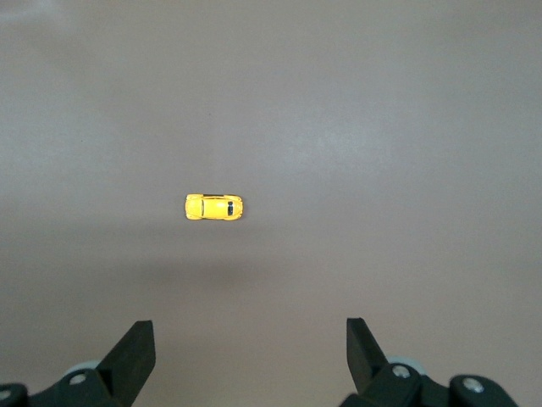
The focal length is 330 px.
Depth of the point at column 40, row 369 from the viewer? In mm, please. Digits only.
641
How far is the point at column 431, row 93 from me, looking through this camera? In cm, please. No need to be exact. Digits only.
59
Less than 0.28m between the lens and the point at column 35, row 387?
No.
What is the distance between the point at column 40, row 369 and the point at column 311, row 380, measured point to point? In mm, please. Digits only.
535
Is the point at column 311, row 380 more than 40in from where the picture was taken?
No.
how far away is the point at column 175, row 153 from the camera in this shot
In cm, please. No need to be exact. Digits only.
61
